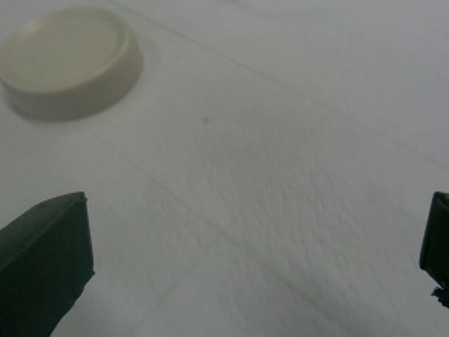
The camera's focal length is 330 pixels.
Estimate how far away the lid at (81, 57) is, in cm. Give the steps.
Physical span ~ 7.9 cm
Opposite edges: (8, 94), (130, 33)
Apparent span = sqrt((130 - 8)**2 + (94 - 33)**2) = 136 px
Depth = focal length * physical span / apparent span = 330 * 7.9 / 136 = 19.2 cm
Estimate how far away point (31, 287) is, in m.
0.065
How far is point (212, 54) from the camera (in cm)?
21.7
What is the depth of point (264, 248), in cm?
14.6
